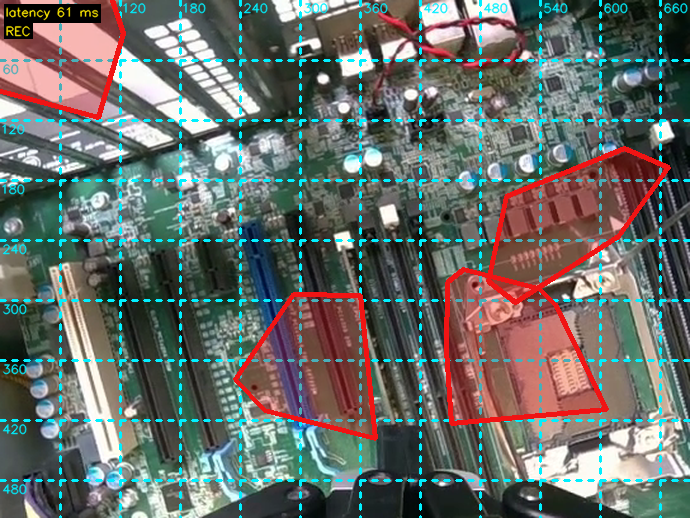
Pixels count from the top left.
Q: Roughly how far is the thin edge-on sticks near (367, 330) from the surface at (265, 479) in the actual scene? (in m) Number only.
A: 0.081
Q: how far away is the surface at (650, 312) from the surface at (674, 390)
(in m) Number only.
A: 0.036
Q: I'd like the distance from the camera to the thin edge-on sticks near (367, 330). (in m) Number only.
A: 0.218
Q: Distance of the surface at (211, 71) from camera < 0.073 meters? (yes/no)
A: No.
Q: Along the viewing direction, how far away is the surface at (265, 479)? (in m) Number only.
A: 0.224
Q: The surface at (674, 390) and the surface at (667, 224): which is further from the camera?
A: surface at (674, 390)
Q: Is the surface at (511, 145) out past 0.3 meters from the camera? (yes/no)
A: No.
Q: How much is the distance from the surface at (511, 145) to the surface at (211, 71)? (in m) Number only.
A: 0.130
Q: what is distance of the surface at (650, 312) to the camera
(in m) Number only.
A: 0.214
